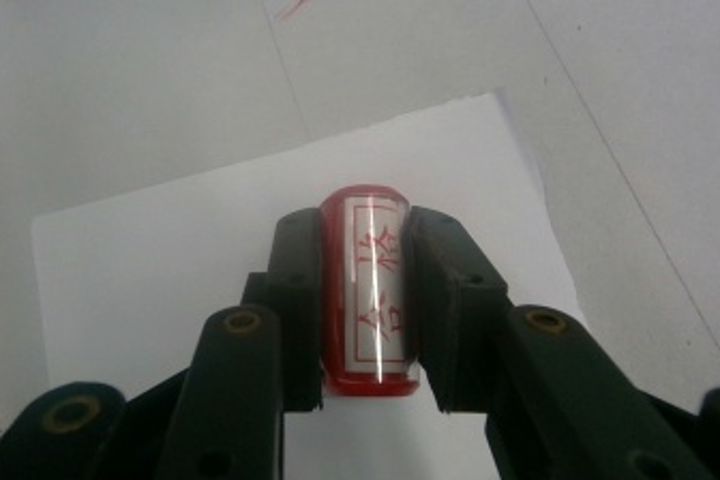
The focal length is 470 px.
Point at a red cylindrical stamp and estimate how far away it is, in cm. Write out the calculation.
Pixel: (369, 352)
Edge pixels: (367, 185), (371, 395)
Size in the image = √((371 − 367)² + (395 − 185)²) = 210 px
Actual size ≈ 4.2 cm
Distance = focal length × actual size / size in the image = 470 × 4.2 / 210 = 9.4 cm
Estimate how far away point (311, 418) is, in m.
0.124
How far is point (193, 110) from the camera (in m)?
0.154
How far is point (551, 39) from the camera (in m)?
0.162
